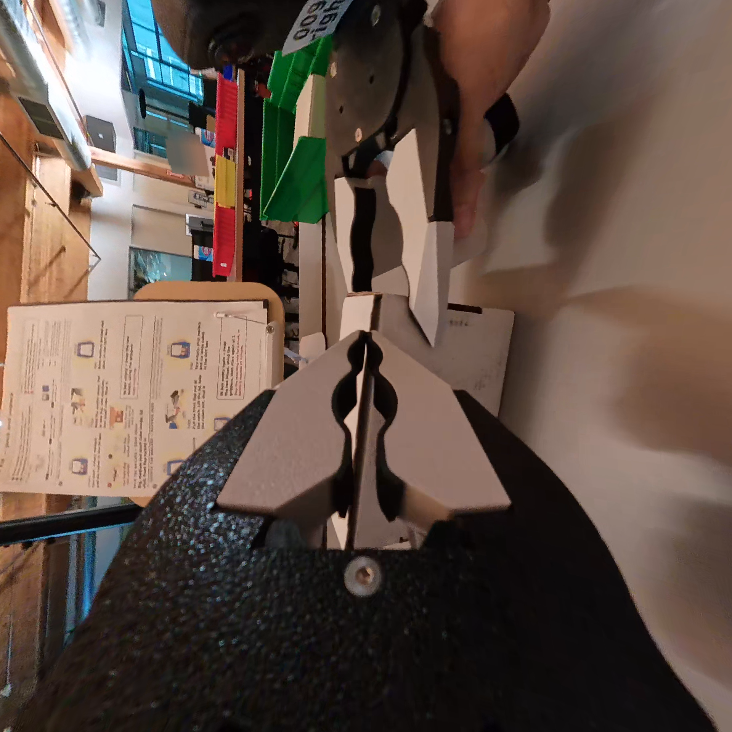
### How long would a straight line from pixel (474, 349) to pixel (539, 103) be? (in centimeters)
~16.3 centimetres.

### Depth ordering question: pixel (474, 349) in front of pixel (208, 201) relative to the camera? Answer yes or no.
Yes.

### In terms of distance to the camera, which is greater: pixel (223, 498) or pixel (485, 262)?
Pixel (485, 262).

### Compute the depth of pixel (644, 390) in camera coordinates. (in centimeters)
~14.6 centimetres.

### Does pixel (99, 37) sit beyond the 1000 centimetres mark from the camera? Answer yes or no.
No.

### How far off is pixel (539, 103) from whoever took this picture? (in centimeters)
~19.6 centimetres.

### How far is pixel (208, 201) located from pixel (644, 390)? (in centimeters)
~614.1 centimetres.

